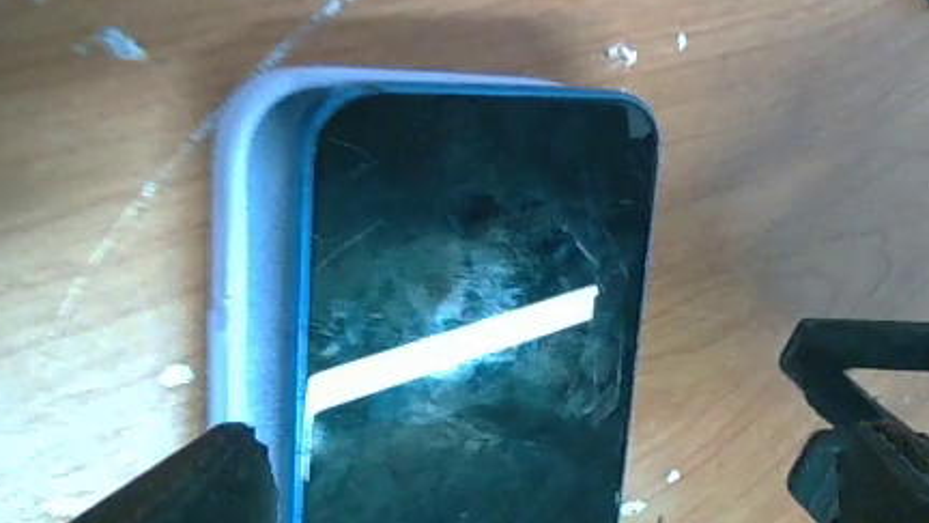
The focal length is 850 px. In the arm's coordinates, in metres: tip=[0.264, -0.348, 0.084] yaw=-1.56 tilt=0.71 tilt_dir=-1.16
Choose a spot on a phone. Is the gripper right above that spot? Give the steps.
Phone: at (476, 239)
Where the gripper would land: (345, 333)
Gap right in the picture ~ 0.024 m
Gap up in the picture ~ 0.013 m
Picture right, in the arm's axes = (cos(yaw), sin(yaw)) = (cos(-1.56), sin(-1.56)) = (0.011, -1.000)
Picture up, in the arm's axes = (-sin(yaw), cos(yaw)) = (1.000, 0.011)
Move = gap right * picture right + gap up * picture up = 0.024 * (0.011, -1.000) + 0.013 * (1.000, 0.011) = (0.013, -0.024) m
Target = tip + move = (0.264, -0.348) + (0.013, -0.024) = (0.277, -0.372) m
Length of the move = sqrt(0.013**2 + (-0.024)**2) = 0.027 m
Lined up (within 0.02 m)? 0.027 >= 0.02, so no
